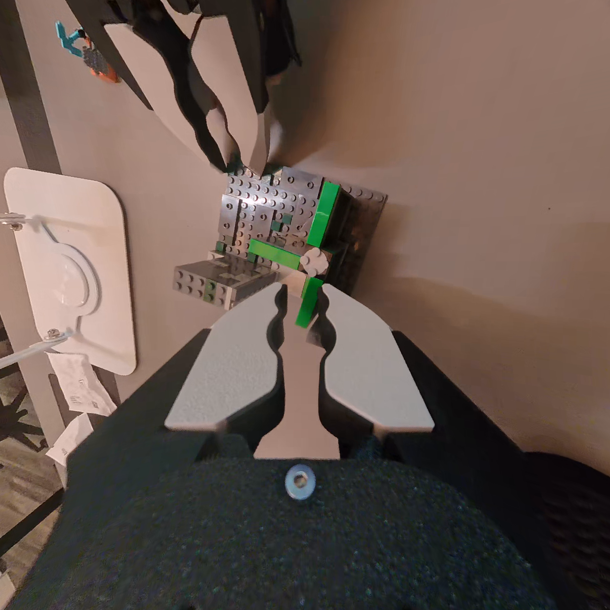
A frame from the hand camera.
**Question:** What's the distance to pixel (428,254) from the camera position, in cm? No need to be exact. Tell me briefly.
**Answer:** From the viewpoint of this photo, pixel (428,254) is 19 cm away.

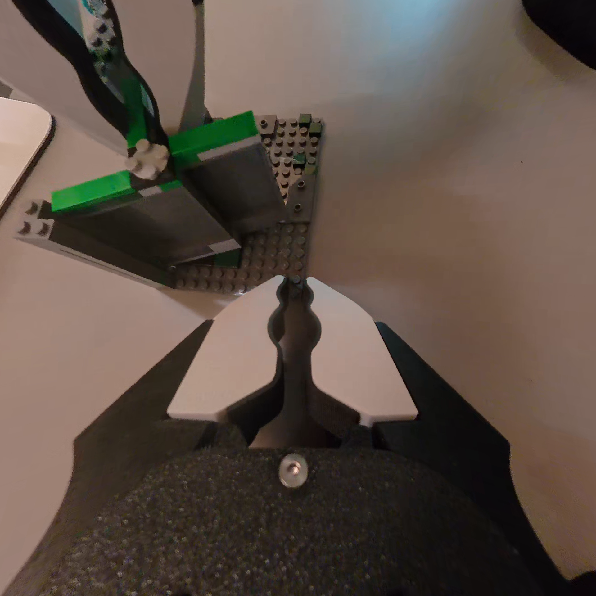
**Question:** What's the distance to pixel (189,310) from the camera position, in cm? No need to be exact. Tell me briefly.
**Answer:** From the viewpoint of this photo, pixel (189,310) is 16 cm away.

